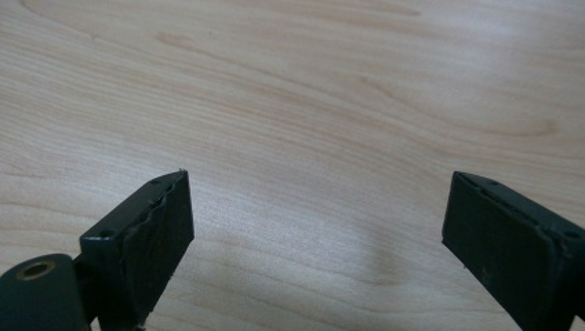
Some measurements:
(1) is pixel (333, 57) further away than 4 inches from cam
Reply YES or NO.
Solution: YES
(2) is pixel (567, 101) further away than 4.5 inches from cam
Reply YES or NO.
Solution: YES
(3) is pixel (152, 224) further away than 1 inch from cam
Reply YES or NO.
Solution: YES
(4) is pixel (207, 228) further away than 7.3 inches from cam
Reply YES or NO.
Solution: NO
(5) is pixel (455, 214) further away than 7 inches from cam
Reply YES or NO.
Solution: NO
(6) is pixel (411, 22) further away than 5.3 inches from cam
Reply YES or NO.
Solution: YES
